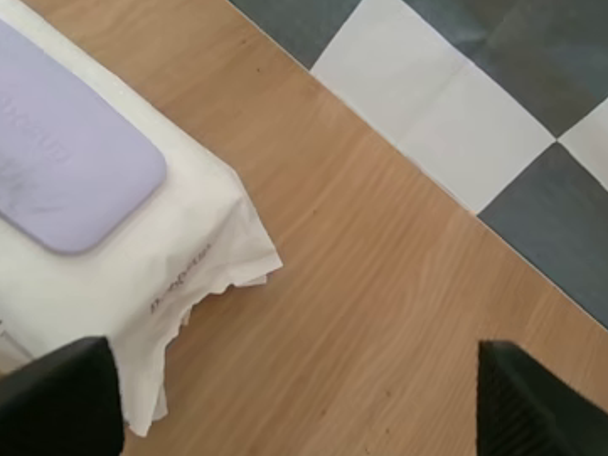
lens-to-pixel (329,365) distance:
36 cm.
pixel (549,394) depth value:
9 cm.
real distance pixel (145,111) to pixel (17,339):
12 cm.
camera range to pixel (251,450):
32 cm.
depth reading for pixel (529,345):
42 cm.
